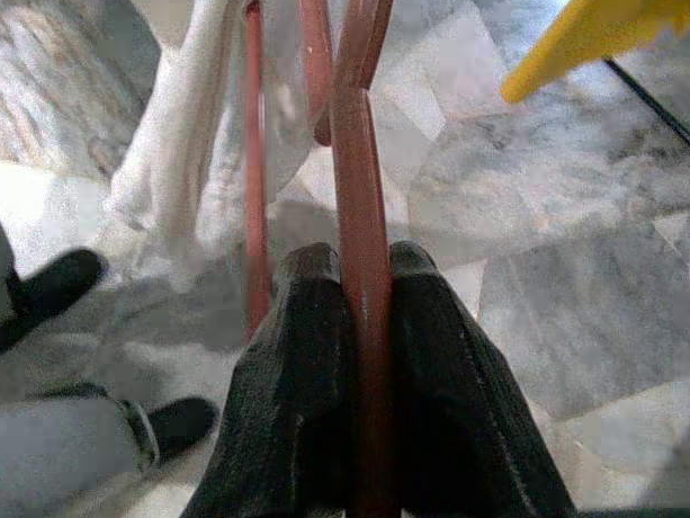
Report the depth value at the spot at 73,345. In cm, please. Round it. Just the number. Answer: 64
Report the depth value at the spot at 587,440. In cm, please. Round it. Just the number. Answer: 76
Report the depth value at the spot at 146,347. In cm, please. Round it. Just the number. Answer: 66
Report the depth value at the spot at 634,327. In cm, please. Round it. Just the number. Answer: 85
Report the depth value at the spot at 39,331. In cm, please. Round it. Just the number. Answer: 64
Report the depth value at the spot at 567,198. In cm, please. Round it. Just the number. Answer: 91
